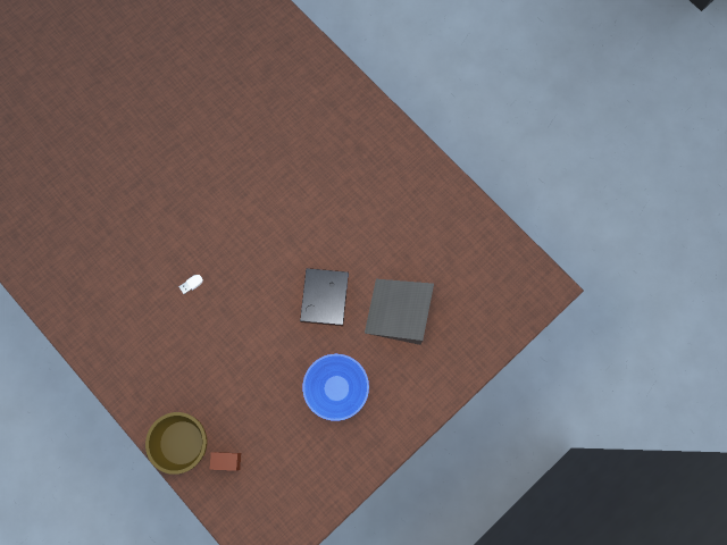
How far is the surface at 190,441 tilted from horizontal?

0°.

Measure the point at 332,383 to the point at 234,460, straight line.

15 cm.

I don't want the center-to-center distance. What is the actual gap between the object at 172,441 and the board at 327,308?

17 cm.

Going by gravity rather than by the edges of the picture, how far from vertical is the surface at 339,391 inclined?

90°.

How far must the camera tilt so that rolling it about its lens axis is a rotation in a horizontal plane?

12°.

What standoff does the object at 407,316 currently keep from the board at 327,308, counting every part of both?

3 cm.

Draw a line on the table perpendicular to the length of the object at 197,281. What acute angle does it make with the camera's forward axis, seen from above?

35°.

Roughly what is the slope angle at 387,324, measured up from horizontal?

31°.

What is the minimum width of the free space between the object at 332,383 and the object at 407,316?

5 cm.

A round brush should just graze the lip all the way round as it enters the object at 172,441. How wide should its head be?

7 cm.

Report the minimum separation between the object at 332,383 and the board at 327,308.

4 cm.

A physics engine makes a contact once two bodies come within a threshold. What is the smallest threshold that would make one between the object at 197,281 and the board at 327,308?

13 cm.

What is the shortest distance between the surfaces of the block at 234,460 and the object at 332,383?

10 cm.

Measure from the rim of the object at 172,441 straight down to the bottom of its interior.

3 cm.

